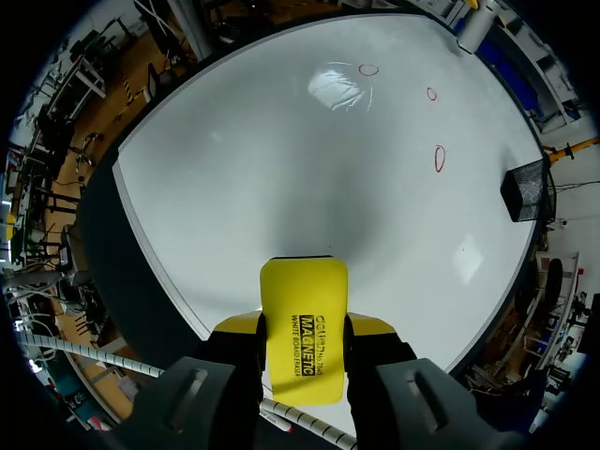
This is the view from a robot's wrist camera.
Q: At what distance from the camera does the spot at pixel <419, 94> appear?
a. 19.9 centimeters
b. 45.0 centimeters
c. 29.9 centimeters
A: a
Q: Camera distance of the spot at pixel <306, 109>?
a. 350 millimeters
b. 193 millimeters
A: b
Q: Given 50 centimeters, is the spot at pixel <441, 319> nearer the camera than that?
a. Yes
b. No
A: a
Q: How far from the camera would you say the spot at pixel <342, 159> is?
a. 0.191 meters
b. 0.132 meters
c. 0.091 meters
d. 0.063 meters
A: a
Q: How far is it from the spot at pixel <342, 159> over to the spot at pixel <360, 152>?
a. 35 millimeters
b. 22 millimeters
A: b
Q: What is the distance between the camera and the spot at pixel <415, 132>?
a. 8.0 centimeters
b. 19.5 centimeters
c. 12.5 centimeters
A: b
